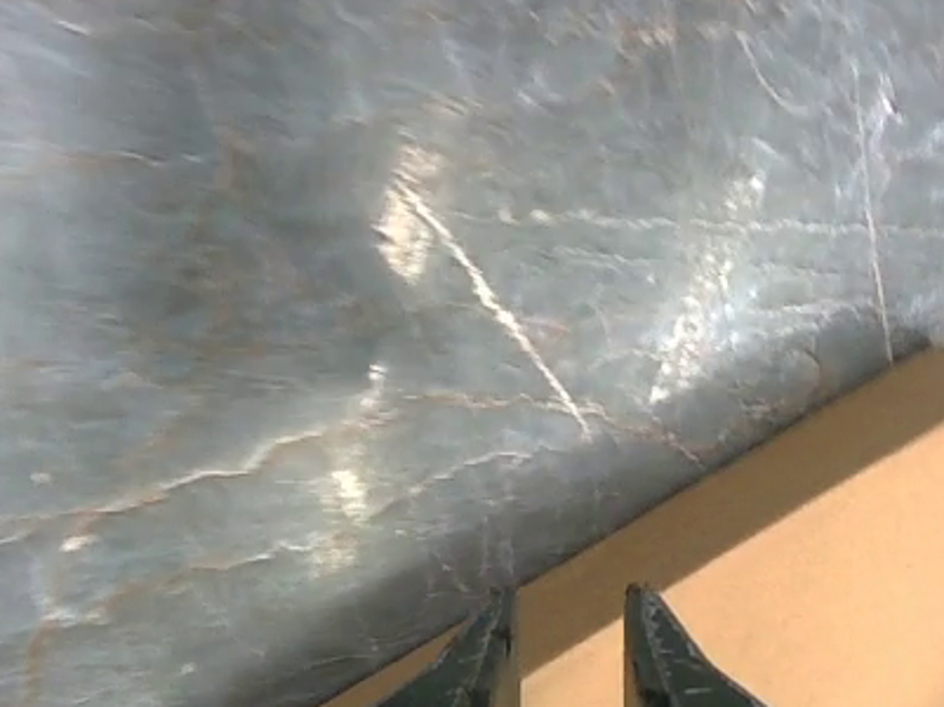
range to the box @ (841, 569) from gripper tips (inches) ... 3.4
